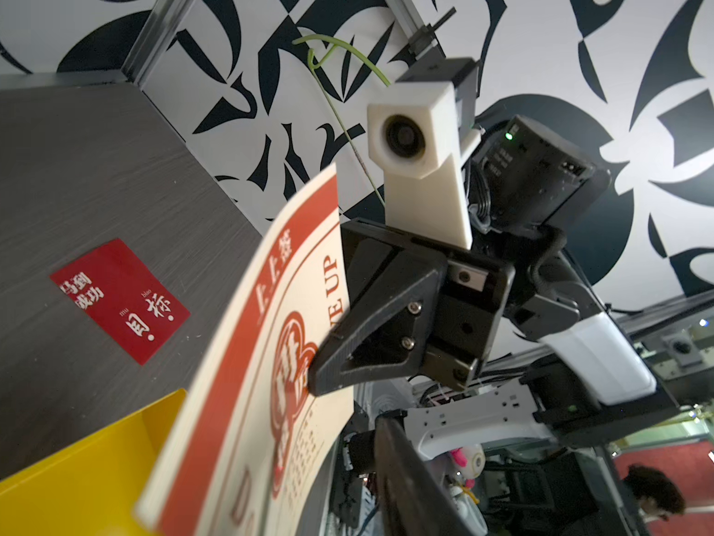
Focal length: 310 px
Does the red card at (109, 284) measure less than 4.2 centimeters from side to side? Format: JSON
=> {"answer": false}
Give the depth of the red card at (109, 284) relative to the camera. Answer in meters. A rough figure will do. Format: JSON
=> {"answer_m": 0.40}
